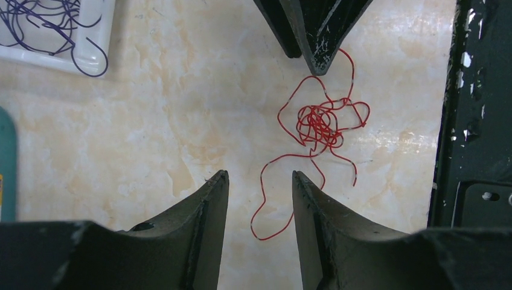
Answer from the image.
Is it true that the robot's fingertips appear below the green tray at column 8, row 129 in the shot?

Yes.

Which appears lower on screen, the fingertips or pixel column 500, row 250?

In the photo, pixel column 500, row 250 appears lower than the fingertips.

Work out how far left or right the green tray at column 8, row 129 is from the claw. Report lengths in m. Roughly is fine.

From here, 0.33 m left.

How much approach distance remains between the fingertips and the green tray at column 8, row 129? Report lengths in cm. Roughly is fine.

Still 15 cm.

